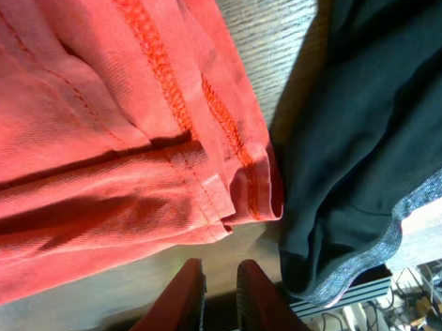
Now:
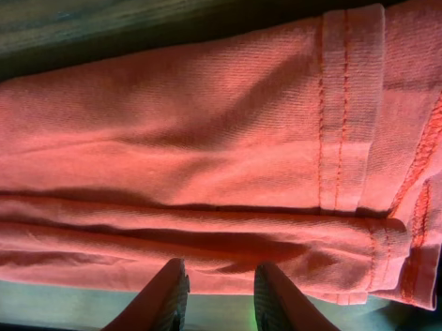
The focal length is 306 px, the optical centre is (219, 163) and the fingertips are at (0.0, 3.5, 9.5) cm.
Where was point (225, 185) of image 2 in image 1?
out of view
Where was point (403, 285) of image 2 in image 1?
[250, 205]
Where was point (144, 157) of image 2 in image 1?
out of view
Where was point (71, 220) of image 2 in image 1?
out of view
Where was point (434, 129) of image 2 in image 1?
[144, 27]
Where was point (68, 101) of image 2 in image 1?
out of view
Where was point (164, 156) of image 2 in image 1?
out of view
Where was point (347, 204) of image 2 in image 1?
[133, 138]
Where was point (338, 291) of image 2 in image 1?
[177, 231]
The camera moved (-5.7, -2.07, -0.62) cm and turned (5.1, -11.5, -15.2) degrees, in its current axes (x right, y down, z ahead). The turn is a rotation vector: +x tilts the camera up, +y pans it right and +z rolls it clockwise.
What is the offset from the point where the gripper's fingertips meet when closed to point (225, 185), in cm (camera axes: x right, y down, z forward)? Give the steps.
Match in image 1: out of view, so can't triangulate
Estimated depth ≈ 12.7 cm
Right of the camera = (x - centre x) × depth / focal length = (225 - 219) × 12.7 / 306 = 0.2 cm
Down from the camera = (y - centre y) × depth / focal length = (185 - 163) × 12.7 / 306 = 0.9 cm
Offset = (right, down, depth) - fingertips = (0.2, 0.9, 12.7) - (0.0, 3.5, 9.5) = (0.2, -2.6, 3.2) cm
Would the fingertips close on that exact spot? no
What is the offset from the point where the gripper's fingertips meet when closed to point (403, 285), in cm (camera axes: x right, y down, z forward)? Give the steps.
Match in image 1: (250, 205)
Lens distortion: small
With the camera's turn undone = (250, 205) rotated by (-5.1, 11.5, 15.2) degrees = (298, 251)
Disparity in x = 298 - 403 = -105 px
Pixels from centre = 298 - 219 = 79 px
Depth = (focal length × move right - pixels from centre × move ahead) / disparity = (306 × (-5.7) - 79 × (-0.62)) / (-105) = (-1744.2 - (-48.98)) / (-105) = -1695.22 / (-105) = 16.1 cm
Right of the camera = (x - centre x) × depth / focal length = (403 - 219) × 16.1 / 306 = 9.7 cm
Down from the camera = (y - centre y) × depth / focal length = (285 - 163) × 16.1 / 306 = 6.4 cm
Offset = (right, down, depth) - fingertips = (9.7, 6.4, 16.1) - (0.0, 3.5, 9.5) = (9.7, 2.9, 6.6) cm
Would the fingertips close on that exact spot? no
